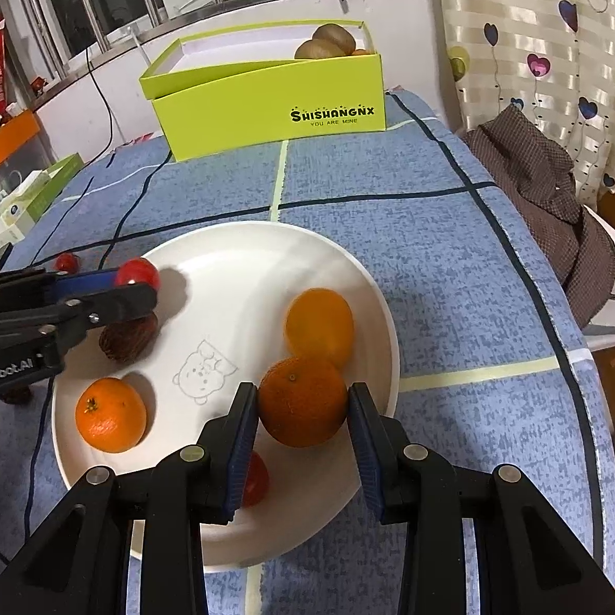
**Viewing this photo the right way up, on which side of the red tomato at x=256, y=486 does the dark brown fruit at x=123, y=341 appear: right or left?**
Left.

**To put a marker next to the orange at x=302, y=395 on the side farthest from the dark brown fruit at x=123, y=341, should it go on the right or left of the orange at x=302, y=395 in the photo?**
Right.

